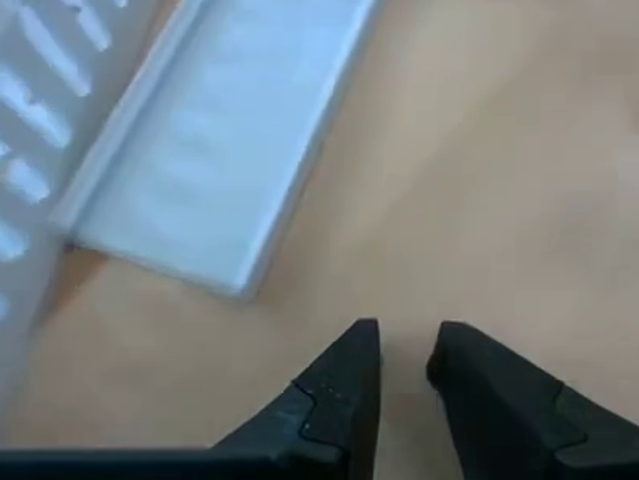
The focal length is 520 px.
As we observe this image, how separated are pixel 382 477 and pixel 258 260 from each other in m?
0.056

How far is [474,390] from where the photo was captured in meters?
0.079

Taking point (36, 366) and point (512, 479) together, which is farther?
point (36, 366)

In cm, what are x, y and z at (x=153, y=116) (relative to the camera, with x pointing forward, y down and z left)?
(14.2, -3.2, 4.3)

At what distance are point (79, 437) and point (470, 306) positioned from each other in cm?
9.6

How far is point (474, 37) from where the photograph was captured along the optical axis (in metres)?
0.142

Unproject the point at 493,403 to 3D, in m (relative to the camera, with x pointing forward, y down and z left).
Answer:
(0.071, 0.023, -0.025)

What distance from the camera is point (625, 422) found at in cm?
6.0

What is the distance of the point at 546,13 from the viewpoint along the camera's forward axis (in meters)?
0.142

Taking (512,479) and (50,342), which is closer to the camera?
(512,479)

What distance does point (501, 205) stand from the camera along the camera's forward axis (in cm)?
12.6

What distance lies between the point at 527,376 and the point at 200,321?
0.258 ft

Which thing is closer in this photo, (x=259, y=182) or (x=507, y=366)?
(x=507, y=366)

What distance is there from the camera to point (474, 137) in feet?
0.436

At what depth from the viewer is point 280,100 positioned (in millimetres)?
140

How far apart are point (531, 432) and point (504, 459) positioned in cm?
1.1

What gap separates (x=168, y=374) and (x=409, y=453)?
5.8cm

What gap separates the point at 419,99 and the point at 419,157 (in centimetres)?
1.7

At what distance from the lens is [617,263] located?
11.7cm

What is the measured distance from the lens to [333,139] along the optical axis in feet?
0.457

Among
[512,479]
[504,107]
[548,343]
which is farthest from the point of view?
[504,107]

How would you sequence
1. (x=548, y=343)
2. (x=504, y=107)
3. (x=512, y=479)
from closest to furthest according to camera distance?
(x=512, y=479), (x=548, y=343), (x=504, y=107)

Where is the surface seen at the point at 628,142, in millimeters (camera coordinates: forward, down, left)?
(126, -25, -79)
